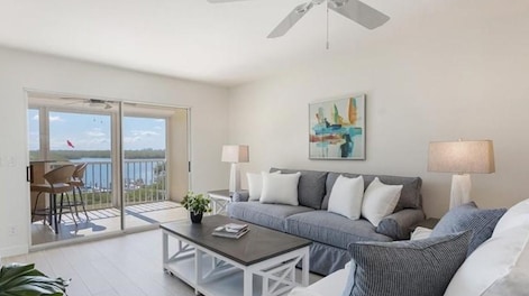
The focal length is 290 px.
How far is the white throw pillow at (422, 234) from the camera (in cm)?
223.8
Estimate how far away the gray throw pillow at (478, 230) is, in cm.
151.6
